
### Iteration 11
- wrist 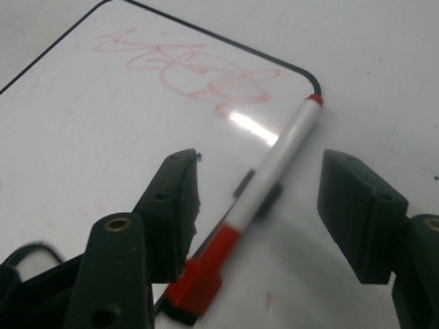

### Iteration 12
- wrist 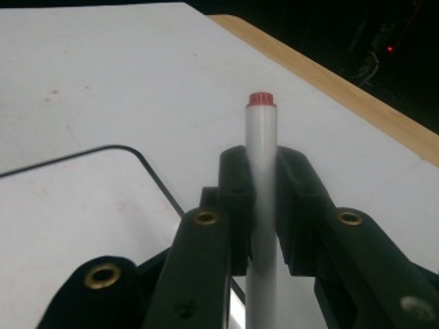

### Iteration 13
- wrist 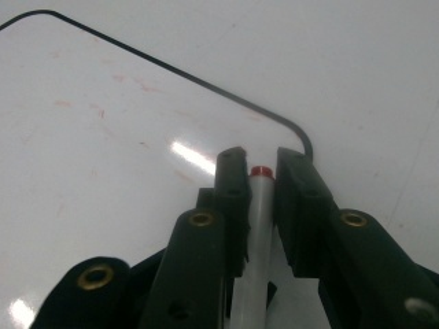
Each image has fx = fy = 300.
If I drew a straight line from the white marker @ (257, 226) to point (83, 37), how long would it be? 161 millimetres
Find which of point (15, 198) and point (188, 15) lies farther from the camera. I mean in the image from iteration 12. point (188, 15)
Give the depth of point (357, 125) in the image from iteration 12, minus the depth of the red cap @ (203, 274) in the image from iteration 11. 140 millimetres
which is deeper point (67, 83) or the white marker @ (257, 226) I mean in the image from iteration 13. point (67, 83)
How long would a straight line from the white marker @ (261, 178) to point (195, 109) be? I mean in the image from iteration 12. 168 millimetres
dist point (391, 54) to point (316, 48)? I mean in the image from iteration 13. 42 millimetres
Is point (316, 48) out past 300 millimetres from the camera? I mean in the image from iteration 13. no
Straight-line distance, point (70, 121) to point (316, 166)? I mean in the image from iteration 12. 180 millimetres
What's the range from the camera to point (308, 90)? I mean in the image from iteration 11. 162 millimetres
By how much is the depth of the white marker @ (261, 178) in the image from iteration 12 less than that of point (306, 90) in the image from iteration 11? 67 millimetres
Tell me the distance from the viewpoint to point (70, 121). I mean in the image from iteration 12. 217 millimetres
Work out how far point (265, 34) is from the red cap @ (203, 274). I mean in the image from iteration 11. 151 millimetres
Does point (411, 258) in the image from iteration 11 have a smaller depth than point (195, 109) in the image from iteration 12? yes
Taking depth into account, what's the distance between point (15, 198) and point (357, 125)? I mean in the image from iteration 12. 265 millimetres
